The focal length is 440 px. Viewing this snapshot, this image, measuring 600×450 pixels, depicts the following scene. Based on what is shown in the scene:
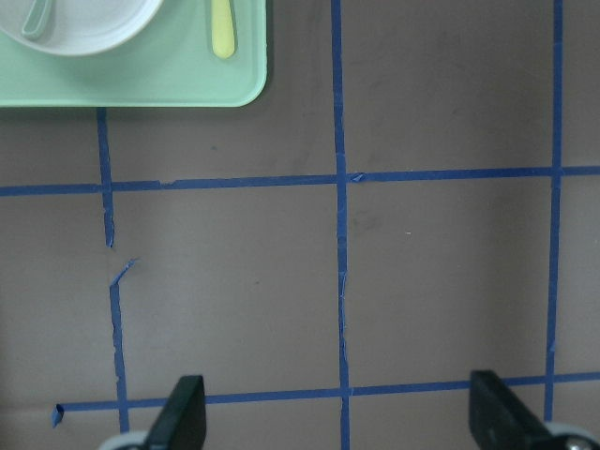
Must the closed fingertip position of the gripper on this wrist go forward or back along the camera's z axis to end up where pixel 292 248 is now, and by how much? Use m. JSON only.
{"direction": "forward", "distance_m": 0.307}

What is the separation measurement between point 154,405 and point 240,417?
0.313 feet

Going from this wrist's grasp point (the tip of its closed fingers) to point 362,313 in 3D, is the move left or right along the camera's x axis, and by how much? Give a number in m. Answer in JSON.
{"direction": "right", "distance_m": 0.055}

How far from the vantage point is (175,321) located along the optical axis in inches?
18.44

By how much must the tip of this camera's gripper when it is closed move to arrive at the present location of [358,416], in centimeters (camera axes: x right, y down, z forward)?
(5.3, 15.8, 33.3)

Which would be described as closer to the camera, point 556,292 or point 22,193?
point 22,193

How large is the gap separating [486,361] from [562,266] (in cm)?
13.7

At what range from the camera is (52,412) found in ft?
1.541

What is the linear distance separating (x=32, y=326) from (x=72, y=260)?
0.085m

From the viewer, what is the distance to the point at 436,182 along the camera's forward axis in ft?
1.539

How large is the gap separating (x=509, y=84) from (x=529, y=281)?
0.712 ft

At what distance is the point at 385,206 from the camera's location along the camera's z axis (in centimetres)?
46.9

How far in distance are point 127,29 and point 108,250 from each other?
0.224 metres

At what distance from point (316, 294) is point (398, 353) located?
4.57 inches

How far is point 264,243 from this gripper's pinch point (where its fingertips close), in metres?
0.312

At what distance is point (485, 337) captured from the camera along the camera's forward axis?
0.492 metres

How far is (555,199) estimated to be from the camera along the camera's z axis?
0.479 m

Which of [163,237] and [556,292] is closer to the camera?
[163,237]

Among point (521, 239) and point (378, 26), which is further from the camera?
point (521, 239)

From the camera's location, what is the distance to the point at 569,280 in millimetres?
490

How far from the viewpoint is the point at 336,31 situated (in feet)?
1.461

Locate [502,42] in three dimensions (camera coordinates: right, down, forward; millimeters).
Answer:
(212, -193, 456)

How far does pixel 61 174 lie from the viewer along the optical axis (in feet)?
1.459

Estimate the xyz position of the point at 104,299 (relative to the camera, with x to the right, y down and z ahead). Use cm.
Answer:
(-20.9, 7.8, 46.1)

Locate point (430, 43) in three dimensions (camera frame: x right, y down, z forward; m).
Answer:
(0.135, -0.190, 0.452)
